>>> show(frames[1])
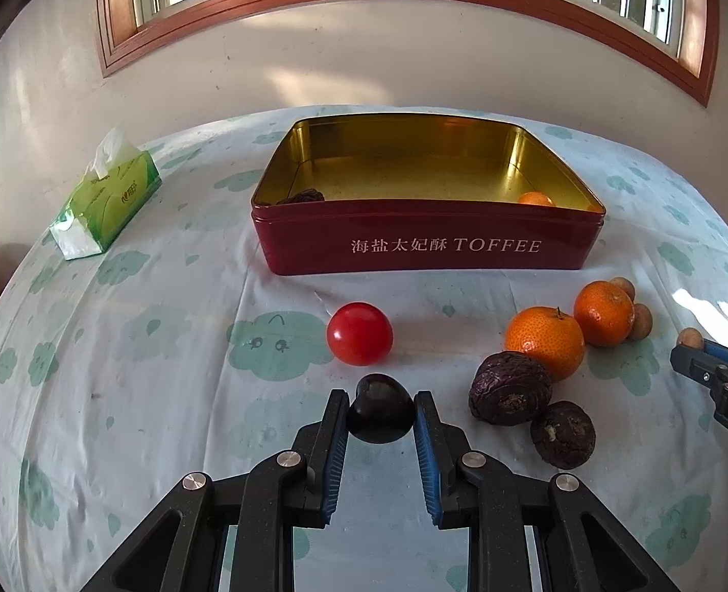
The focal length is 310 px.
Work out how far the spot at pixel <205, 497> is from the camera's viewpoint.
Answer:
6.0 cm
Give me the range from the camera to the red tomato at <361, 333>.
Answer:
14.0 cm
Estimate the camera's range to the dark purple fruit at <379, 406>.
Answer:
10.7 cm
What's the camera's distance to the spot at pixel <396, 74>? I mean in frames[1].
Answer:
50.7 cm
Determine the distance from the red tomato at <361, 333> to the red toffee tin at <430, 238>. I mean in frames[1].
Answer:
7.5 cm
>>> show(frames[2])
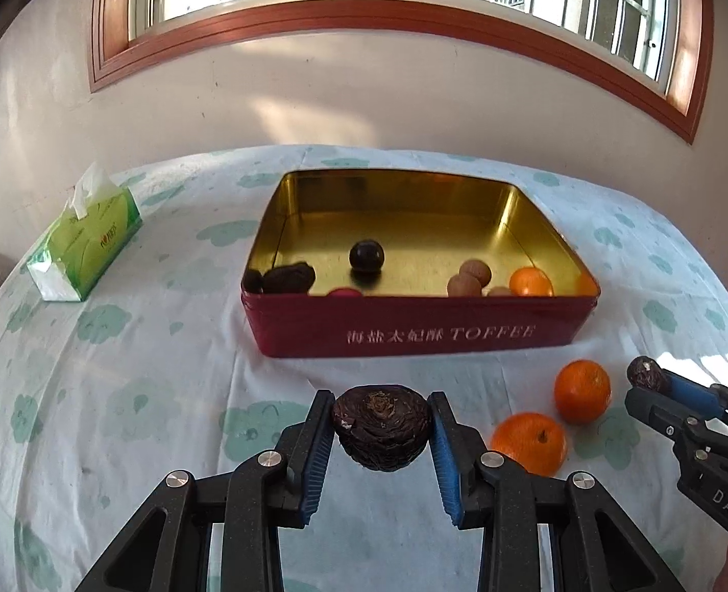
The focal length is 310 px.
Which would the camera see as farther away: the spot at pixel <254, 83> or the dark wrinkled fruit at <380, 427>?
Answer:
the spot at pixel <254, 83>
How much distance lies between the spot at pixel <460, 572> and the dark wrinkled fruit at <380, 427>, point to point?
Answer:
9.6 cm
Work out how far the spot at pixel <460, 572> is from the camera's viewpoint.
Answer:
10.0 cm
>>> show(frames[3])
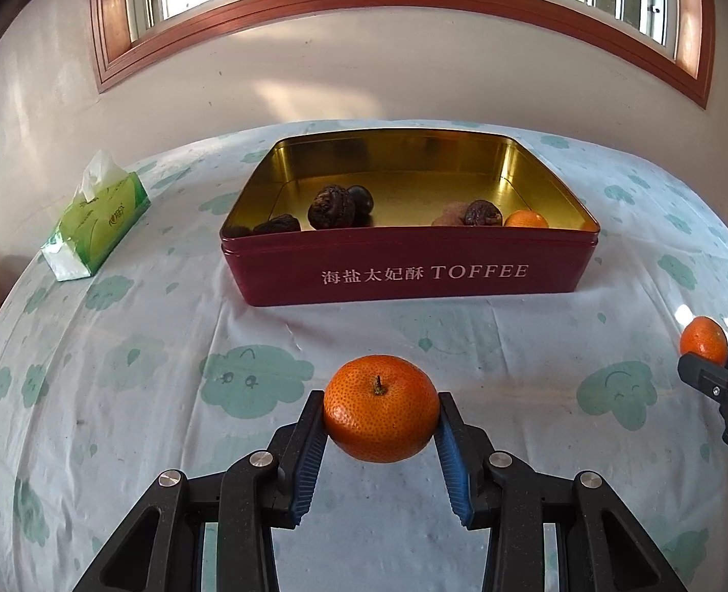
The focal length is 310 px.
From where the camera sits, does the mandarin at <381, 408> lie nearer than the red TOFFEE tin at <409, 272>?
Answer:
yes
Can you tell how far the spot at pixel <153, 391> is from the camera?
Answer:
15.1 cm
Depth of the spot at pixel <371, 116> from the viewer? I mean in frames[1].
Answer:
27.9 cm
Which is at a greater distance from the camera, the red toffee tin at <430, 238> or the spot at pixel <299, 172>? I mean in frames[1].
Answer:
the spot at pixel <299, 172>
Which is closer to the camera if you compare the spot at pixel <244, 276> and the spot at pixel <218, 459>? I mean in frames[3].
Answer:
the spot at pixel <218, 459>
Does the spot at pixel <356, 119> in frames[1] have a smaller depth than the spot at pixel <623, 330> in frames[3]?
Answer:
no
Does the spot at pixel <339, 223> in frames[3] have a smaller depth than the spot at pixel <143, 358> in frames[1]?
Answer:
no
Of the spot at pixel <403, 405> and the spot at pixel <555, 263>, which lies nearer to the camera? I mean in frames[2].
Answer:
the spot at pixel <403, 405>
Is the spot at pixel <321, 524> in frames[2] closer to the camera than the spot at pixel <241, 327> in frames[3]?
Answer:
yes
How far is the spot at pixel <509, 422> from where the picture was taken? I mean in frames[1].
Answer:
12.0 cm
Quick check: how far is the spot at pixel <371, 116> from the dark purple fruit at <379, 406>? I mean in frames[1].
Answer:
27.9 cm
